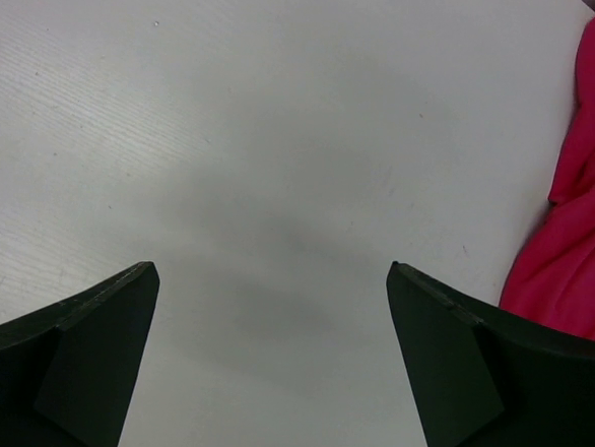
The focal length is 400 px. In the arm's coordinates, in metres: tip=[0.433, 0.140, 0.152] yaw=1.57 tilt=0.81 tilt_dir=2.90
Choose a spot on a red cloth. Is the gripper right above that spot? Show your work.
Red cloth: pixel (551, 285)
Spot straight below the gripper: (223, 229)
Error right in the image ≈ 0.273 m
Error up in the image ≈ -0.055 m
Image right, in the arm's axes = (cos(yaw), sin(yaw)) = (cos(1.57), sin(1.57)) = (0.001, 1.000)
Image up, in the arm's axes = (-sin(yaw), cos(yaw)) = (-1.000, 0.001)
Move = error right × image right + error up × image up = 0.273 × (0.001, 1.000) + (-0.055) × (-1.000, 0.001) = (0.055, 0.273) m
New position = tip + move = (0.433, 0.140) + (0.055, 0.273) = (0.488, 0.413) m
Length of the move = √(0.055² + 0.273²) = 0.278 m
Lined up (within 0.02 m)? 0.278 ≥ 0.02, so no
